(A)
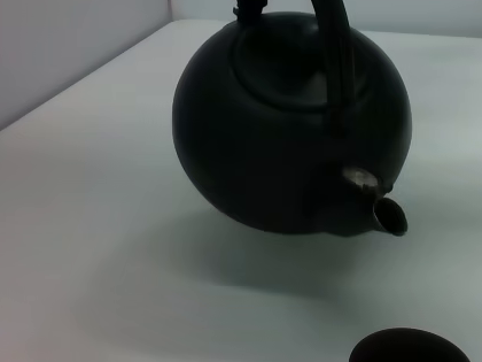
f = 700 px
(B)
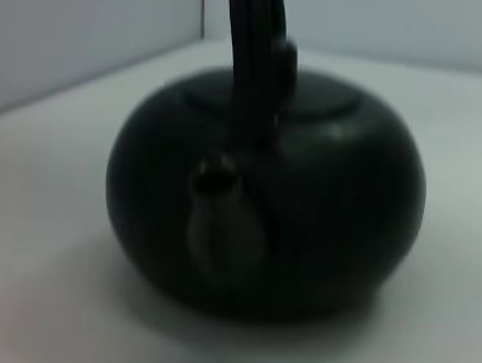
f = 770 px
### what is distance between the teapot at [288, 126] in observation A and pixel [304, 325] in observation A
From the teapot at [288, 126] in observation A to pixel [304, 325] in observation A it is 10.5 centimeters.

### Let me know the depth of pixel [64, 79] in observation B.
The camera depth at pixel [64, 79] in observation B is 60.5 centimeters.

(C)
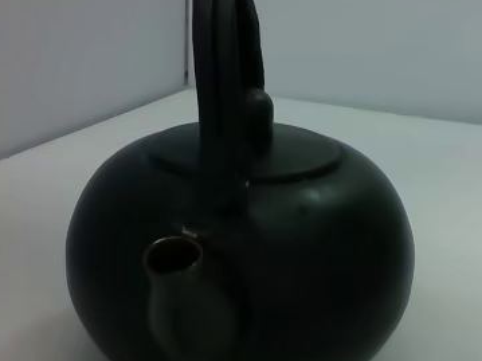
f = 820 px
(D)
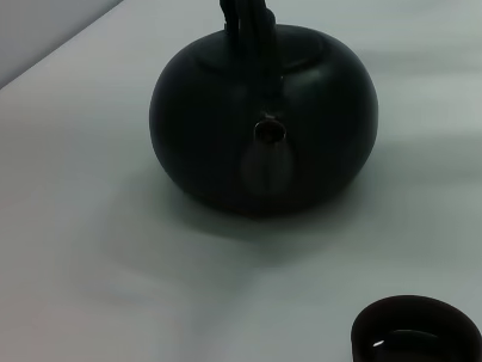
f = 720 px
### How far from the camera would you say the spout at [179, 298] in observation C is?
From where the picture was taken, the spout at [179, 298] in observation C is about 21.7 centimeters away.

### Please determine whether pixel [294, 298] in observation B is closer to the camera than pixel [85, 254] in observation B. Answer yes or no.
yes

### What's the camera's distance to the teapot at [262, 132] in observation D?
The teapot at [262, 132] in observation D has a depth from the camera of 36.1 centimeters.

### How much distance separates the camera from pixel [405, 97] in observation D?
The camera depth at pixel [405, 97] in observation D is 54.0 centimeters.

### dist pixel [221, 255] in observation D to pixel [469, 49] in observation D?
A straight line from pixel [221, 255] in observation D to pixel [469, 49] in observation D would be 32.9 centimeters long.

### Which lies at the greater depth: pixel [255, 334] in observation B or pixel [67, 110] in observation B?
Depth comparison of pixel [255, 334] in observation B and pixel [67, 110] in observation B: the farther is pixel [67, 110] in observation B.

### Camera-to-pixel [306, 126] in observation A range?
The distance from the camera to pixel [306, 126] in observation A comes out to 32.5 centimeters.

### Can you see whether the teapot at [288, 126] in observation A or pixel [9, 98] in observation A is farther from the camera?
As for the teapot at [288, 126] in observation A and pixel [9, 98] in observation A, the farther away is pixel [9, 98] in observation A.

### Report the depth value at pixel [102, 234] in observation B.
Pixel [102, 234] in observation B has a depth from the camera of 38.1 centimeters.

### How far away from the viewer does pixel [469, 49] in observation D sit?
The z-distance from the camera to pixel [469, 49] in observation D is 60.6 centimeters.

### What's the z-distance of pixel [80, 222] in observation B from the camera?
The distance from the camera to pixel [80, 222] in observation B is 39.3 centimeters.

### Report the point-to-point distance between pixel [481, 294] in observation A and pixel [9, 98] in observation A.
The segment joining pixel [481, 294] in observation A and pixel [9, 98] in observation A has a length of 41.5 centimeters.

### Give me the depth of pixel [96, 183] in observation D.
The camera depth at pixel [96, 183] in observation D is 46.7 centimeters.

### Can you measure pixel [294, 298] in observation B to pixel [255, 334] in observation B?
Pixel [255, 334] in observation B lies at a distance from pixel [294, 298] in observation B of about 2.8 centimeters.

